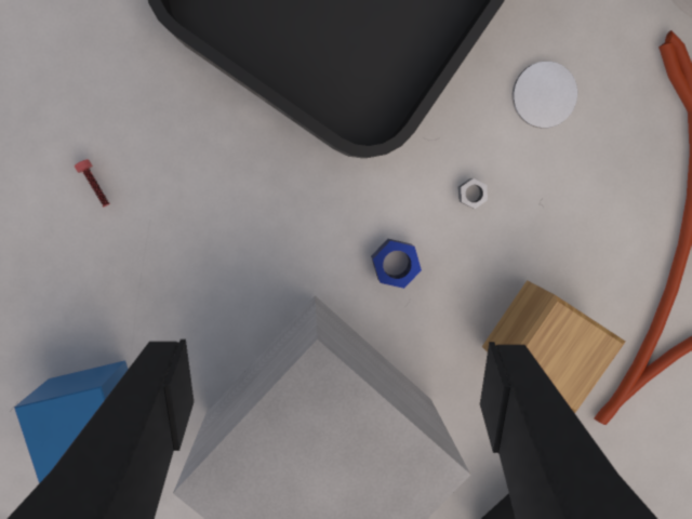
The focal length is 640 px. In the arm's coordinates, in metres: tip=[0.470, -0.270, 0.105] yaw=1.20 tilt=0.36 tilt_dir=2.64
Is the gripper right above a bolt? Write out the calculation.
Bolt: pixel (92, 181)
Spot straight below the gripper: (325, 285)
Error right in the picture ~ -0.083 m
Error up in the picture ~ 0.039 m
Picture right, in the arm's axes = (cos(yaw), sin(yaw)) = (cos(1.20), sin(1.20)) = (0.362, 0.932)
Picture up, in the arm's axes = (-sin(yaw), cos(yaw)) = (-0.932, 0.362)
Move = error right * picture right + error up * picture up = -0.083 * (0.362, 0.932) + 0.039 * (-0.932, 0.362) = (-0.066, -0.063) m
New position = tip + move = (0.470, -0.270) + (-0.066, -0.063) = (0.404, -0.333) m
Distance to move = sqrt((-0.066)**2 + (-0.063)**2) = 0.091 m
Lined up (within 0.02 m)? 0.091 >= 0.02, so no
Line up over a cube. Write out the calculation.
Cube: pixel (321, 435)
Spot straight below the gripper: (325, 285)
Error right in the picture ~ -0.002 m
Error up in the picture ~ -0.033 m
Picture right, in the arm's axes = (cos(yaw), sin(yaw)) = (cos(1.20), sin(1.20)) = (0.362, 0.932)
Picture up, in the arm's axes = (-sin(yaw), cos(yaw)) = (-0.932, 0.362)
Move = error right * picture right + error up * picture up = -0.002 * (0.362, 0.932) + (-0.033) * (-0.932, 0.362) = (0.030, -0.014) m
New position = tip + move = (0.470, -0.270) + (0.030, -0.014) = (0.500, -0.284) m
Distance to move = sqrt(0.030**2 + (-0.014)**2) = 0.033 m
Lined up before moving (within 0.02 m)? 0.033 >= 0.02, so no
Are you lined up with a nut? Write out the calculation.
Nut: pixel (402, 277)
Spot straight below the gripper: (325, 285)
Error right in the picture ~ 0.029 m
Error up in the picture ~ 0.004 m
Picture right, in the arm's axes = (cos(yaw), sin(yaw)) = (cos(1.20), sin(1.20)) = (0.362, 0.932)
Picture up, in the arm's axes = (-sin(yaw), cos(yaw)) = (-0.932, 0.362)
Move = error right * picture right + error up * picture up = 0.029 * (0.362, 0.932) + 0.004 * (-0.932, 0.362) = (0.007, 0.028) m
New position = tip + move = (0.470, -0.270) + (0.007, 0.028) = (0.477, -0.242) m
Distance to move = sqrt(0.007**2 + 0.028**2) = 0.029 m
Lined up (within 0.02 m)? 0.029 >= 0.02, so no
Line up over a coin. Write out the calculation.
Coin: pixel (544, 94)
Spot straight below the gripper: (325, 285)
Error right in the picture ~ 0.080 m
Error up in the picture ~ 0.071 m
Picture right, in the arm's axes = (cos(yaw), sin(yaw)) = (cos(1.20), sin(1.20)) = (0.362, 0.932)
Picture up, in the arm's axes = (-sin(yaw), cos(yaw)) = (-0.932, 0.362)
Move = error right * picture right + error up * picture up = 0.080 * (0.362, 0.932) + 0.071 * (-0.932, 0.362) = (-0.037, 0.100) m
New position = tip + move = (0.470, -0.270) + (-0.037, 0.100) = (0.433, -0.170) m
Distance to move = sqrt((-0.037)**2 + 0.100**2) = 0.107 m
Lined up before moving (within 0.02 m)? 0.107 >= 0.02, so no
